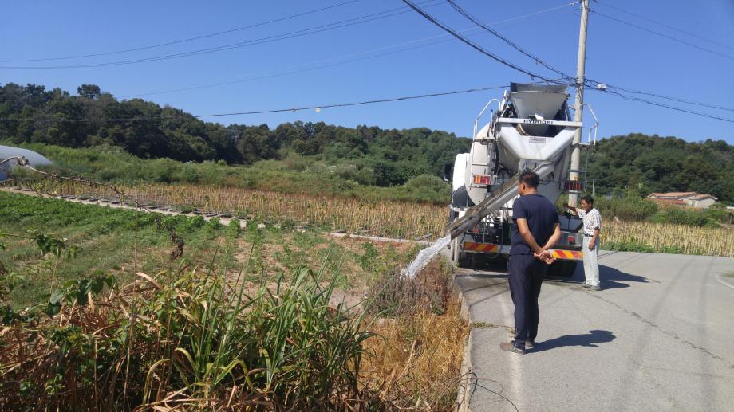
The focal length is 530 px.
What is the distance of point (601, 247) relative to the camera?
70.3 ft

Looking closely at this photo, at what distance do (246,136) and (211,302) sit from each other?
78.9 meters

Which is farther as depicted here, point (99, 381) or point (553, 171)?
point (553, 171)

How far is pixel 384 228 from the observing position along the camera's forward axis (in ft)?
65.8

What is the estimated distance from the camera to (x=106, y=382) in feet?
10.5

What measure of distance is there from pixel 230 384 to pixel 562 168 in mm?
8332

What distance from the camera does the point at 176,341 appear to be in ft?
10.9

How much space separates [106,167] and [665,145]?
58.5 m

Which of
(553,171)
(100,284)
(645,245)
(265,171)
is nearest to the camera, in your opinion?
(100,284)

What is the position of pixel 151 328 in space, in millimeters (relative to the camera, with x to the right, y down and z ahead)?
(-1335, 763, 3311)

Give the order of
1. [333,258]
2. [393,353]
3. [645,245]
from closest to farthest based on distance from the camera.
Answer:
1. [393,353]
2. [333,258]
3. [645,245]

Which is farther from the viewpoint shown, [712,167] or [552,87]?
[712,167]

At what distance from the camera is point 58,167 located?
35.9 m

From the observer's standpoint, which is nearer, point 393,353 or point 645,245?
point 393,353

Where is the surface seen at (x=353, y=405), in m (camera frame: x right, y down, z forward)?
(-0.09, 1.36, 3.64)

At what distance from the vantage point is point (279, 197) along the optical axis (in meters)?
26.4

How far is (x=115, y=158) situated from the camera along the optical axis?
153ft

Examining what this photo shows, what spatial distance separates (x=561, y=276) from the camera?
1110 cm

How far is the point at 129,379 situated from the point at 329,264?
25.4 ft

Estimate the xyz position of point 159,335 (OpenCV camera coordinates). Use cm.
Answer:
(-127, 80, 328)

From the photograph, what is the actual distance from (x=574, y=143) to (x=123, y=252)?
9.36 metres

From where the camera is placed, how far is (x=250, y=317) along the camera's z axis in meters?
3.44

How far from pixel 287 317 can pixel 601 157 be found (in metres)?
52.1
